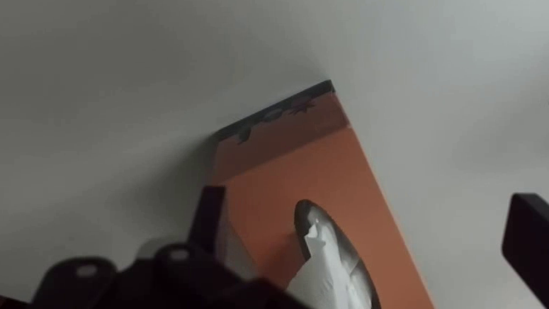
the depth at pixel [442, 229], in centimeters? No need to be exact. 55 cm.
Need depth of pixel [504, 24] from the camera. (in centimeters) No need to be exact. 46 cm.
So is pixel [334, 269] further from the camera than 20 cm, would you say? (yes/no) Yes.
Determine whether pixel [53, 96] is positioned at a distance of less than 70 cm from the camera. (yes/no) Yes.
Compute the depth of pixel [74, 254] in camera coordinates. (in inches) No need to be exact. 22 in.
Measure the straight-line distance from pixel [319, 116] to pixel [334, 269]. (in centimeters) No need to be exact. 12 cm.
